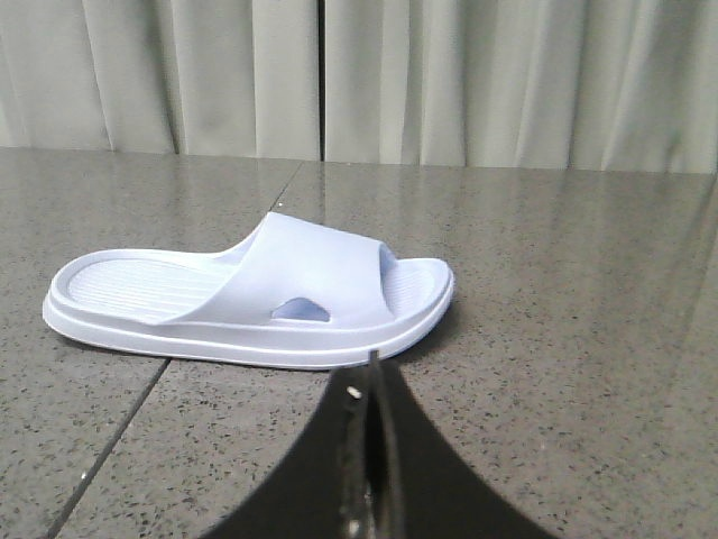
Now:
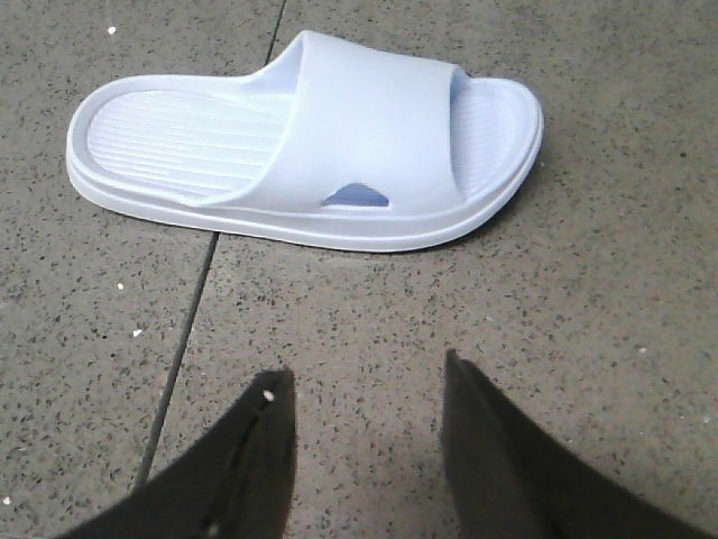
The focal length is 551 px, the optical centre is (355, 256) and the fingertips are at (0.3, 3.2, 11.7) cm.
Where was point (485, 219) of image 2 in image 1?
[414, 339]
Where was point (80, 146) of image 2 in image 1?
[62, 286]
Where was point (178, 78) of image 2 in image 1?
[158, 251]
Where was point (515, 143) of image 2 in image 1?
[434, 287]
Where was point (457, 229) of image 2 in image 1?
[391, 344]
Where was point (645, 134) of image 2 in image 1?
[542, 306]
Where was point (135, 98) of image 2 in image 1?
[118, 263]
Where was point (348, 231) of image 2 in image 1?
[293, 345]
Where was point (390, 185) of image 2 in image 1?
[331, 300]
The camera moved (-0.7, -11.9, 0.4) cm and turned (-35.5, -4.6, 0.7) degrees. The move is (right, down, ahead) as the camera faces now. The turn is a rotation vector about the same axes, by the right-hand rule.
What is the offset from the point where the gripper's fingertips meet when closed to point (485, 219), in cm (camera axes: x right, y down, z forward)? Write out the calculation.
In image 1: (414, 339)
Lens distortion: small
With the camera's turn undone = (414, 339) rotated by (35.5, 4.6, -0.7) degrees = (469, -27)
Parallax in y = -27 - 219 = -246 px
Pixels from centre = -27 - 256 = -283 px
Depth = (focal length * move down - pixels from centre * move ahead) / parallax = (551 * (-11.9) - (-283) * 0.4) / (-246) = (-6556.9 - (-113.2)) / (-246) = -6443.7 / (-246) = 26.2 cm
Right of the camera = (x - centre x) * depth / focal length = (485 - 355) * 26.2 / 551 = 6.2 cm
Down from the camera = (y - centre y) * depth / focal length = (219 - 256) * 26.2 / 551 = -1.8 cm
Offset = (right, down, depth) - fingertips = (6.2, -1.8, 26.2) - (0.3, 3.2, 11.7) = (5.9, -5.0, 14.5) cm
Would closing now pinch that exact spot? no
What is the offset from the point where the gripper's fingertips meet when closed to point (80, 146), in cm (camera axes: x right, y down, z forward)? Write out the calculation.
In image 1: (62, 286)
Lens distortion: small
With the camera's turn undone = (62, 286) rotated by (35.5, 4.6, -0.7) degrees = (71, -82)
Parallax in y = -82 - 146 = -228 px
Pixels from centre = -82 - 256 = -338 px
Depth = (focal length * move down - pixels from centre * move ahead) / parallax = (551 * (-11.9) - (-338) * 0.4) / (-228) = (-6556.9 - (-135.2)) / (-228) = -6421.7 / (-228) = 28.2 cm
Right of the camera ~ -13.9 cm
Down from the camera ~ -5.6 cm
Offset = (right, down, depth) - fingertips = (-13.9, -5.6, 28.2) - (0.3, 3.2, 11.7) = (-14.2, -8.8, 16.5) cm
Would closing now pinch that exact spot? no
